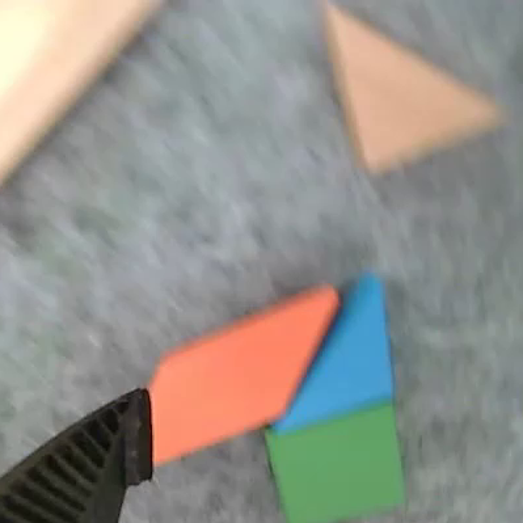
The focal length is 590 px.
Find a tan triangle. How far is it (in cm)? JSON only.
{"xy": [397, 98], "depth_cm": 13.3}
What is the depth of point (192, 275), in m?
0.153
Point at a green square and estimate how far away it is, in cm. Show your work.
Position in the image: (337, 464)
Opposite edges: (276, 482), (398, 455)
Size in pixels = √((398 - 276)² + (482 - 455)²) = 125 px
True size ≈ 3.5 cm
Distance = focal length · true size / size in pixels = 590 · 3.5 / 125 = 16.5 cm
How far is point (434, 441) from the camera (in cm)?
17.8
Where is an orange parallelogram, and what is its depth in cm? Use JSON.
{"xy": [240, 374], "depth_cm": 15.5}
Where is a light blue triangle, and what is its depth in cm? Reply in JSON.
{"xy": [351, 361], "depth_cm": 15.5}
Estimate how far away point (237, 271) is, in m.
0.153
